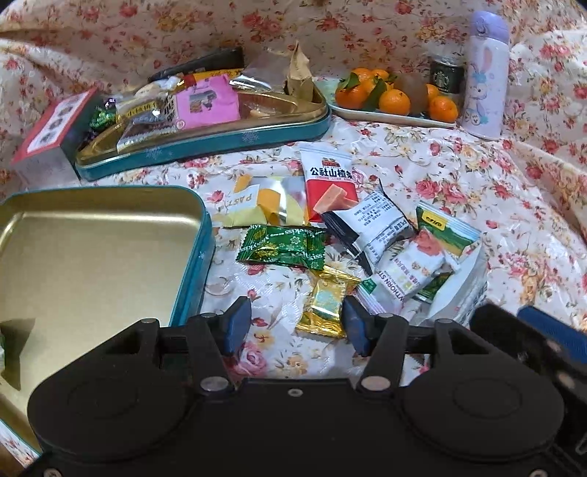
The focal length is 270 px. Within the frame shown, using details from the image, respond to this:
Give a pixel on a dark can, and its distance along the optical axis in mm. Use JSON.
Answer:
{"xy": [445, 75], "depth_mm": 313}

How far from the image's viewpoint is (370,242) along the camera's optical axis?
17.4cm

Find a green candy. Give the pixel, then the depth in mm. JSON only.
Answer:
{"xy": [282, 250], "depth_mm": 179}

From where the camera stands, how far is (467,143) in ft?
0.929

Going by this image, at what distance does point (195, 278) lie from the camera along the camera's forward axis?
15.2 cm

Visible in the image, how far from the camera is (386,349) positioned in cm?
7.2

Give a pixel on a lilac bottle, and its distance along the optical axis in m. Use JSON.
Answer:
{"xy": [484, 69], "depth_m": 0.251}

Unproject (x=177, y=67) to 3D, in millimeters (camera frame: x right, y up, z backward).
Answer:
(-169, 244, -305)

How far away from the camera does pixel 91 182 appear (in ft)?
0.791

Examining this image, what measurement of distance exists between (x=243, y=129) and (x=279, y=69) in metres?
0.132

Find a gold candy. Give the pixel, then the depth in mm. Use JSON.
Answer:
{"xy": [326, 304], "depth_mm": 161}

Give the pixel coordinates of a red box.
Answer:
(48, 135)

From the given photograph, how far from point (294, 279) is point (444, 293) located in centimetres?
9.6

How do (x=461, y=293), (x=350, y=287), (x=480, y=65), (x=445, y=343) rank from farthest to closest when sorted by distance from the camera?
(x=480, y=65), (x=350, y=287), (x=461, y=293), (x=445, y=343)

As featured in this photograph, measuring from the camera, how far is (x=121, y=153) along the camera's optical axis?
228 mm

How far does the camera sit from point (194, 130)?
244 millimetres

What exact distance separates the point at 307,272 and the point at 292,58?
0.266 meters

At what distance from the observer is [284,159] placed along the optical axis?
261 millimetres

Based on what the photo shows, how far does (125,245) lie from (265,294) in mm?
125

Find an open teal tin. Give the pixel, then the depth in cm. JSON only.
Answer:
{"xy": [191, 264], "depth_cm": 14.8}

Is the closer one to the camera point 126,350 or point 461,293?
point 126,350

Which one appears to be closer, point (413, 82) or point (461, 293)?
point (461, 293)

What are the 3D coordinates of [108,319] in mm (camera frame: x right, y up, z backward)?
(-133, -57, -155)
